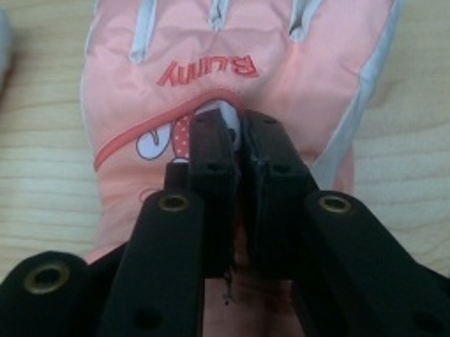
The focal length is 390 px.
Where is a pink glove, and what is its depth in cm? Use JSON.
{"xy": [210, 36], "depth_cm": 12.7}
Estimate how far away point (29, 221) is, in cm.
16.0
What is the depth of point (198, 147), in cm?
8.8
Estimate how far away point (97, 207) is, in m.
0.16
